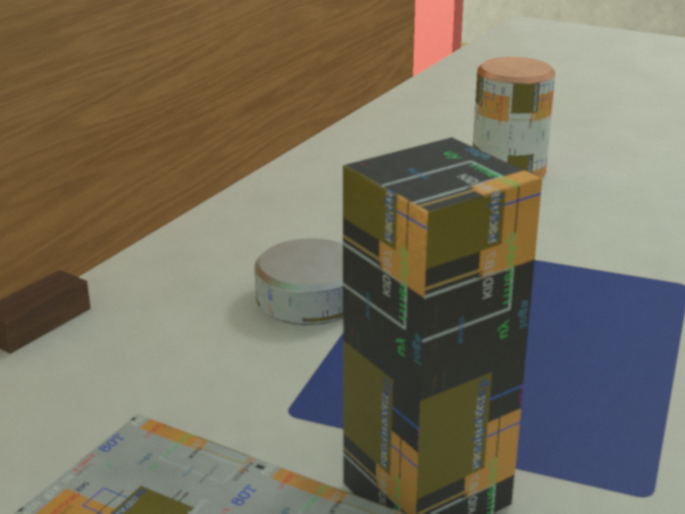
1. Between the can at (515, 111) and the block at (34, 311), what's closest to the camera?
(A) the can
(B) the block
B
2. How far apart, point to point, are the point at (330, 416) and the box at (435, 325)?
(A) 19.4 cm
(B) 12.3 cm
A
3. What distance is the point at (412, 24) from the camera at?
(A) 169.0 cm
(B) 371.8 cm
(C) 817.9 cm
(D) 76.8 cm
A
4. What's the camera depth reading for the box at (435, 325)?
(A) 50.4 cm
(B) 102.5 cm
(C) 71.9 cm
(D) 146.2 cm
A
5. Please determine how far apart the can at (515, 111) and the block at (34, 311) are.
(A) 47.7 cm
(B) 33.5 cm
A
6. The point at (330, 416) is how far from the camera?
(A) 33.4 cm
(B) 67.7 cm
B
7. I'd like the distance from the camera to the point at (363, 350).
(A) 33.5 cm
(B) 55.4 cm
B
